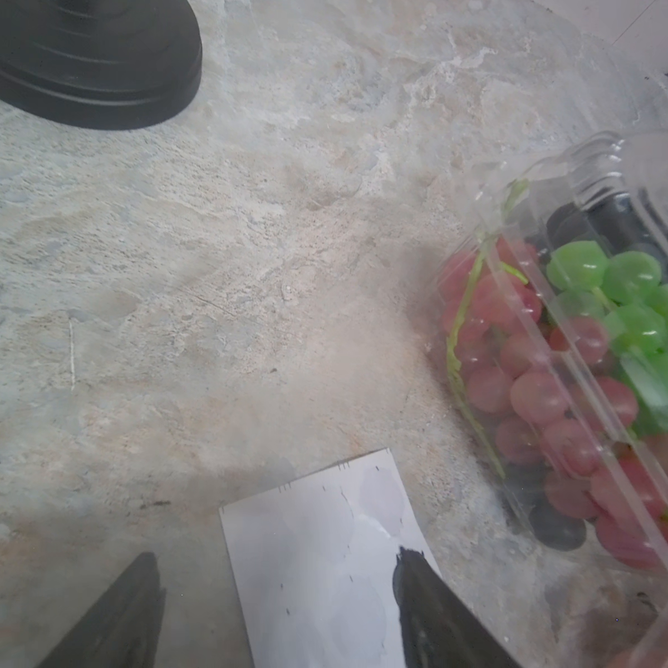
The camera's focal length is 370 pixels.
Distance from the claw tips to the large grape box at pixel 628,321 is estimated at 0.146 m.
